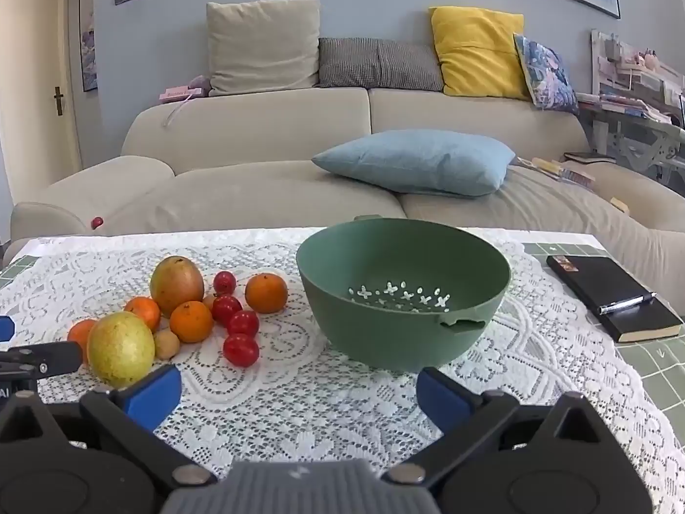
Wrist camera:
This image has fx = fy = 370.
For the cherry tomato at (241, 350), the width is 3.2 cm.
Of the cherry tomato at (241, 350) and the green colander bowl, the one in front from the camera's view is the cherry tomato.
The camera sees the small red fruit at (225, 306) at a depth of 36.8 cm.
